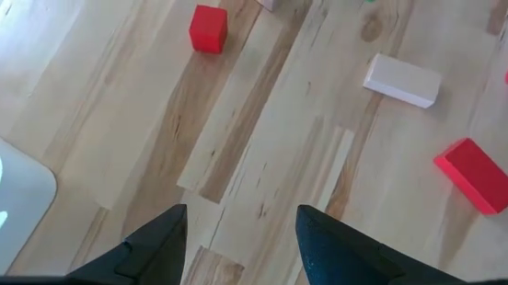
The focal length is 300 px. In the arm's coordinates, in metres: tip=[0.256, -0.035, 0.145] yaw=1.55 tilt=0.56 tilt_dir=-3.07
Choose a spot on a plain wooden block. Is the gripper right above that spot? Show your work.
Plain wooden block: pixel (406, 82)
Spot straight below the gripper: (241, 227)
Error right in the image ≈ 0.150 m
Error up in the image ≈ 0.127 m
Image right, in the arm's axes = (cos(yaw), sin(yaw)) = (cos(1.55), sin(1.55)) = (0.021, 1.000)
Image up, in the arm's axes = (-sin(yaw), cos(yaw)) = (-1.000, 0.021)
Move = error right · image right + error up · image up = 0.150 · (0.021, 1.000) + 0.127 · (-1.000, 0.021) = (-0.124, 0.153) m
Goal = tip + move = (0.256, -0.035) + (-0.124, 0.153) = (0.132, 0.118) m
Length of the move = √((-0.124)² + 0.153²) = 0.197 m
Lined up (within 0.02 m)? 0.197 ≥ 0.02, so no
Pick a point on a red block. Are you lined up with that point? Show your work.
Red block: pixel (466, 164)
Spot straight below the gripper: (241, 227)
Error right in the image ≈ 0.190 m
Error up in the image ≈ 0.051 m
Image right, in the arm's axes = (cos(yaw), sin(yaw)) = (cos(1.55), sin(1.55)) = (0.021, 1.000)
Image up, in the arm's axes = (-sin(yaw), cos(yaw)) = (-1.000, 0.021)
Move = error right · image right + error up · image up = 0.190 · (0.021, 1.000) + 0.051 · (-1.000, 0.021) = (-0.047, 0.191) m
Goal = tip + move = (0.256, -0.035) + (-0.047, 0.191) = (0.209, 0.156) m
Length of the move = √((-0.047)² + 0.191²) = 0.197 m
Lined up (within 0.02 m)? 0.197 ≥ 0.02, so no
